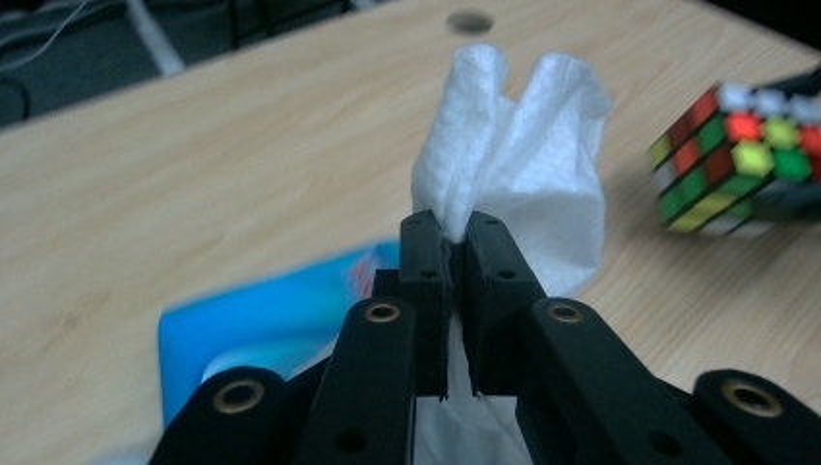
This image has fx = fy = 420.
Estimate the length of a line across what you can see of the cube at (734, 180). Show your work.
Actual size ≈ 7.8 cm
Edges: (734, 84), (734, 233)
Size in pixels = 233 − 84 = 149 px
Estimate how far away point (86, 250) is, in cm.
26.4
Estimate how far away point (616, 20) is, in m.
0.450
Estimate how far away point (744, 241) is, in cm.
28.1
